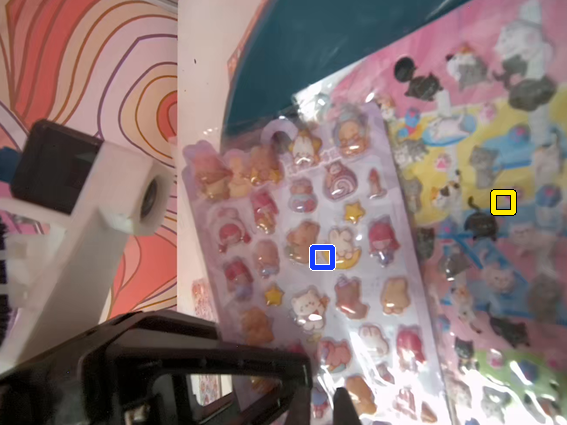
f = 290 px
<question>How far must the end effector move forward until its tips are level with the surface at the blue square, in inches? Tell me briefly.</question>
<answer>Around 2.0 inches to go.</answer>
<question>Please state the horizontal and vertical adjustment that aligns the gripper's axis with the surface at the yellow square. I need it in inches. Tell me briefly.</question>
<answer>About 2.3 inches right and 2.2 inches up.</answer>
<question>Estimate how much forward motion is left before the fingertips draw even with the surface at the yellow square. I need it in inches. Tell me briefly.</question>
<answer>1.0 inches from the fingertips.</answer>
